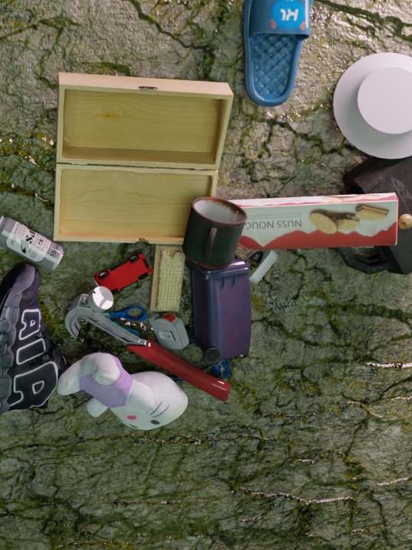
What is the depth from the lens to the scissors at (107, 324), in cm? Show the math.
Opposite edges: (76, 297), (143, 345)
True size parallel to the image plane ≈ 13.3 cm
Size in pixels = √((143 − 76)² + (345 − 297)²) = 82 px
Focal length ≈ 700 px
Depth = focal length × true size / size in pixels = 700 × 13.3 / 82 = 113.5 cm
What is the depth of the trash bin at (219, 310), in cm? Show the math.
Opposite edges: (234, 257), (241, 355)
True size parallel to the image plane ≈ 15.8 cm
Size in pixels = √((241 − 234)² + (355 − 257)²) = 98 px
Depth = focal length × true size / size in pixels = 700 × 15.8 / 98 = 112.9 cm
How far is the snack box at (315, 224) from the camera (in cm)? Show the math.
Opposite edges: (244, 225), (398, 219)
True size parallel to the image plane ≈ 23.8 cm
Size in pixels = √((398 − 244)² + (225 − 219)²) = 154 px
Depth = focal length × true size / size in pixels = 700 × 23.8 / 154 = 108.2 cm
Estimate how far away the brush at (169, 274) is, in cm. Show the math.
Opposite edges: (171, 244), (165, 312)
True size parallel to the image plane ≈ 10.9 cm
Size in pixels = √((171 − 165)² + (312 − 244)²) = 68 px
Depth = focal length × true size / size in pixels = 700 × 10.9 / 68 = 112.2 cm
